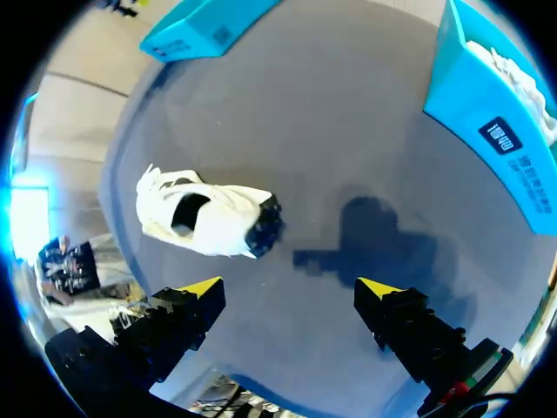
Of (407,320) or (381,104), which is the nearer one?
(407,320)

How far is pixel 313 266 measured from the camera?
0.759 ft

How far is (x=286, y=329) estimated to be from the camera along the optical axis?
0.24 meters

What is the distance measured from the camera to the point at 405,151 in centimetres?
19.4

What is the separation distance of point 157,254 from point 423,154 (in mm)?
527

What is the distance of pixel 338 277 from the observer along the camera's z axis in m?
0.22

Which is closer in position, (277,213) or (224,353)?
(277,213)

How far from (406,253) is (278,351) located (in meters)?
0.26

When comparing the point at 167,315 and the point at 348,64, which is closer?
the point at 167,315

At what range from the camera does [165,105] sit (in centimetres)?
32.2

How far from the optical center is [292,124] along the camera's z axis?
9.23 inches

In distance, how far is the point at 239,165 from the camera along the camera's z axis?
0.26 meters

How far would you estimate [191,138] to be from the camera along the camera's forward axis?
29.0 cm

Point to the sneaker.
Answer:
(204, 213)

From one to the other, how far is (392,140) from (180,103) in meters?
0.43

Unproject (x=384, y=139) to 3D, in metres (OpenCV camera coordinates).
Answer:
(0.121, -0.096, 0.201)

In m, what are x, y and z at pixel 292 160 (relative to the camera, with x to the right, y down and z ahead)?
(0.003, -0.071, 0.236)

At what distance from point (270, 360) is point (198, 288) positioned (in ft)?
0.91
